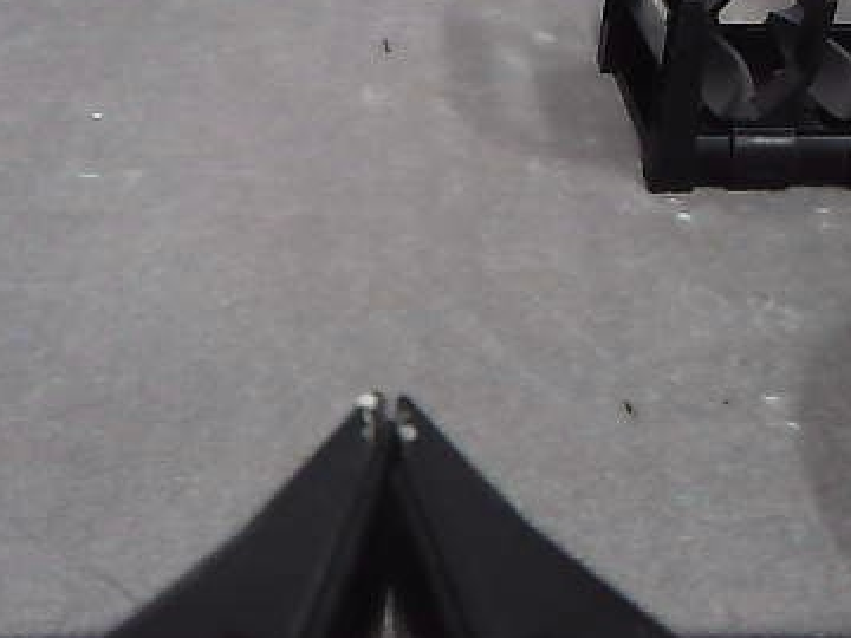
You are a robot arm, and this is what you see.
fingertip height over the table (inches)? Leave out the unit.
4.5
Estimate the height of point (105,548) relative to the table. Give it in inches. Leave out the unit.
0.0
